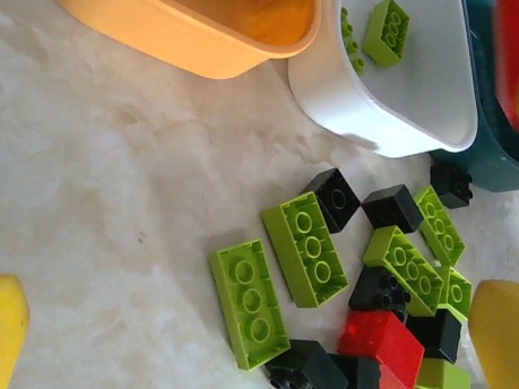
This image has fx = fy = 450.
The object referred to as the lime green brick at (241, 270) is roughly 6.3 centimetres long.
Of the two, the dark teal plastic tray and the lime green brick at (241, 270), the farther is the dark teal plastic tray.
